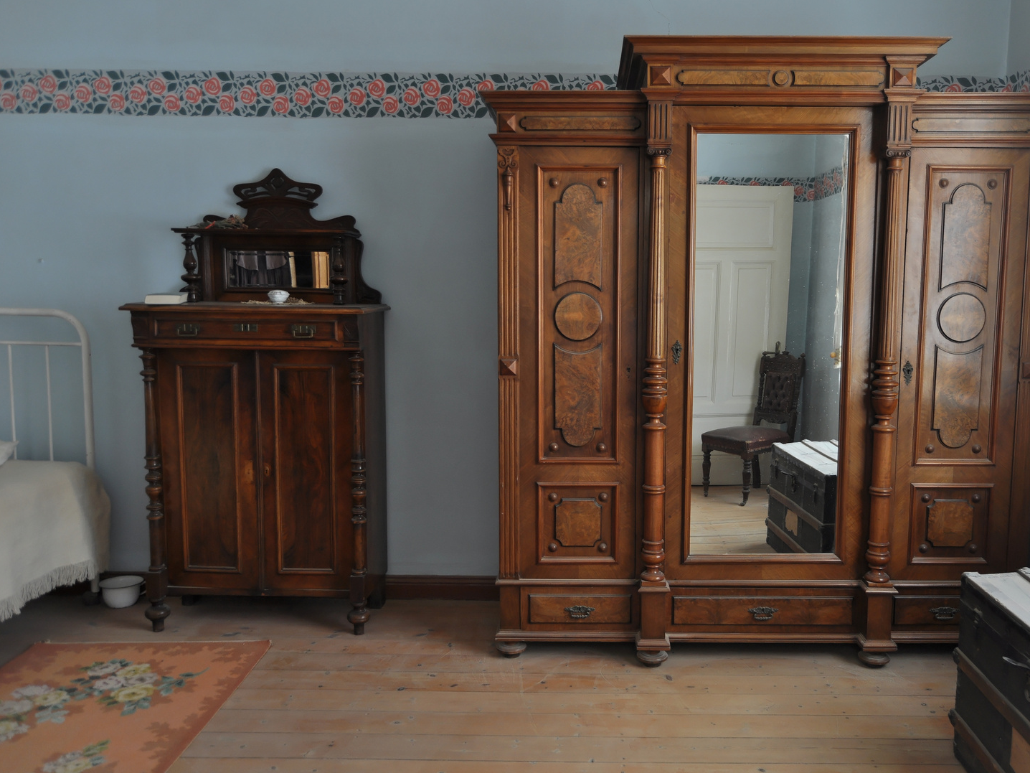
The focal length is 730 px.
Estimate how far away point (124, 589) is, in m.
3.279
